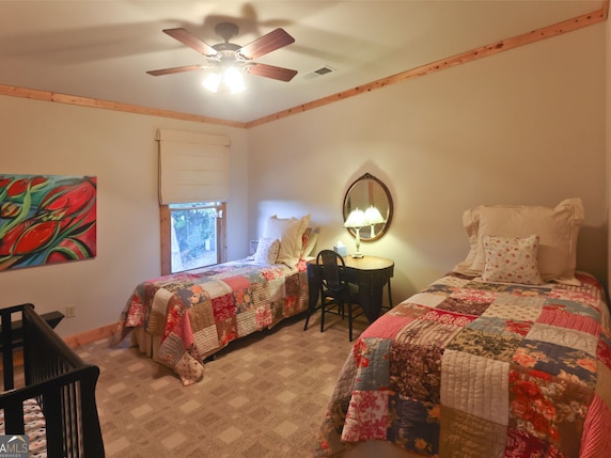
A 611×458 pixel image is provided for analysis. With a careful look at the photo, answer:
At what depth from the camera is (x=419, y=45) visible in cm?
279

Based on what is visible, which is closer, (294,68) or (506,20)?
(506,20)

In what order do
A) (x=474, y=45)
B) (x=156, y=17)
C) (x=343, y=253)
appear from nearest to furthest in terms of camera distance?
(x=156, y=17) < (x=474, y=45) < (x=343, y=253)

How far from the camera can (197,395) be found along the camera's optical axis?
2526mm

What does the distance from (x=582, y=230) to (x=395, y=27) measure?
201cm

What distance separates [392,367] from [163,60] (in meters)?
2.77

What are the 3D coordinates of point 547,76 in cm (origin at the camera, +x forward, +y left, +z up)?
(271, -184, 116)

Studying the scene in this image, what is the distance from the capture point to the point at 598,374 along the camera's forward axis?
4.21 ft

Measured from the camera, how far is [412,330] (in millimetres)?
1707

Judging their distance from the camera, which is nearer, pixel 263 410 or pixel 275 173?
pixel 263 410

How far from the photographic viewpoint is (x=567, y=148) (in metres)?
2.66

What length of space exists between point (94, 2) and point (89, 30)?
35 cm

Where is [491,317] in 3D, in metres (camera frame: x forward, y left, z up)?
(1.81, -0.95, -0.45)

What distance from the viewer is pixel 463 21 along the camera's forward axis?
8.08 ft

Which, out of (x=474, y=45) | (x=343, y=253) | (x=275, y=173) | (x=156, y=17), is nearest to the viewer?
(x=156, y=17)

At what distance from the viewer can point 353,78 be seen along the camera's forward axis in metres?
3.50

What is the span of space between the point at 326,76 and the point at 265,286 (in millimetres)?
2141

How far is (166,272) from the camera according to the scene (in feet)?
13.9

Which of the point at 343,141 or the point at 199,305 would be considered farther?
the point at 343,141

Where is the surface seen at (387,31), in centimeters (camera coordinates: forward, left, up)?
(253, -58, 142)

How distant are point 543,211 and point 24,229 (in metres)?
4.30

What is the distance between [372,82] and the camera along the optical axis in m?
3.67

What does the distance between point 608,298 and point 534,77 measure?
170 cm
